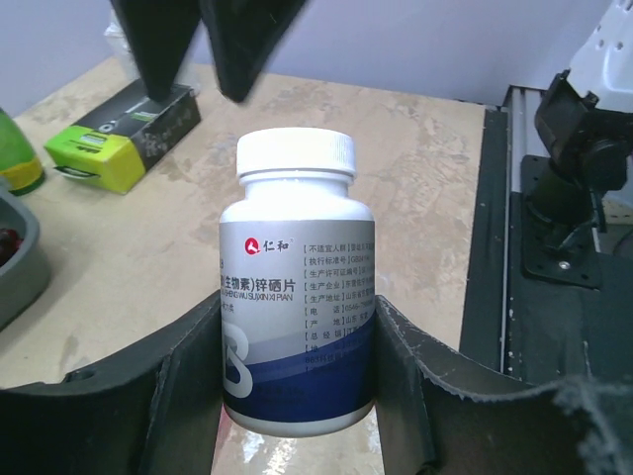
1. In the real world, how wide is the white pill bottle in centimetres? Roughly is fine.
5
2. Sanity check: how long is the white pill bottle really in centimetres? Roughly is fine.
9
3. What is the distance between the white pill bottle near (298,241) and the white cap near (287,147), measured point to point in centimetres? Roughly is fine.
3
